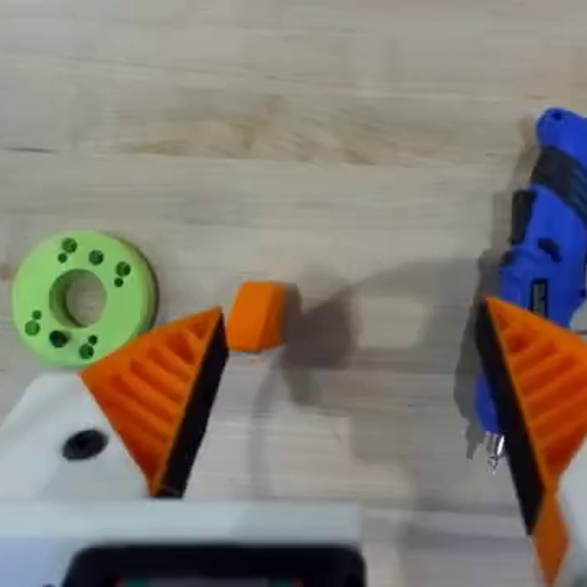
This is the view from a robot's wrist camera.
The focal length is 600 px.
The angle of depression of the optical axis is 84 deg.
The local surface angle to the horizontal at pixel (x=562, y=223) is 6 deg.
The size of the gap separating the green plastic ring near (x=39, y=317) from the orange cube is 6.5 cm.
